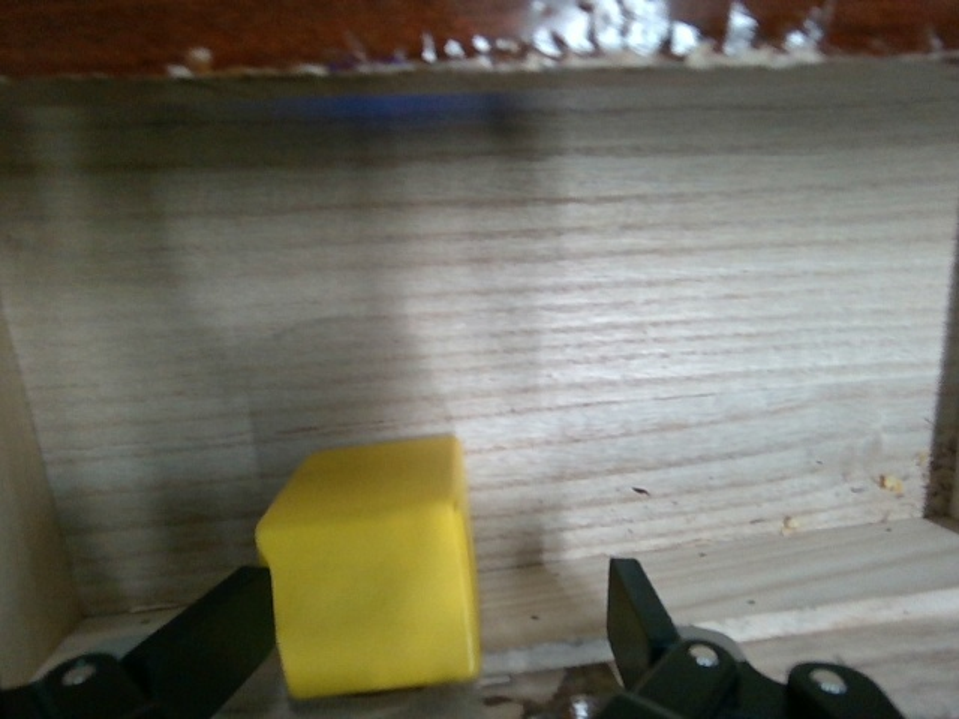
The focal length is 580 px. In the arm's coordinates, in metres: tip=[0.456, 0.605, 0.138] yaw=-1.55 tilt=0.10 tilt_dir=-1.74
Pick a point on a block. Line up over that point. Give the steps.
Block: at (376, 560)
Going straight down, the gripper lands at: (445, 572)
Gap right in the picture ≈ -0.017 m
Gap up in the picture ≈ 0.015 m
Picture right, in the arm's axes = (cos(yaw), sin(yaw)) = (cos(-1.55), sin(-1.55)) = (0.021, -1.000)
Picture up, in the arm's axes = (-sin(yaw), cos(yaw)) = (1.000, 0.021)
Move = gap right × picture right + gap up × picture up = -0.017 × (0.021, -1.000) + 0.015 × (1.000, 0.021) = (0.015, 0.017) m
New position = tip + move = (0.456, 0.605) + (0.015, 0.017) = (0.471, 0.622) m
Length of the move = √(0.015² + 0.017²) = 0.023 m
Lined up before the move (within 0.02 m)? 0.023 ≥ 0.02, so no
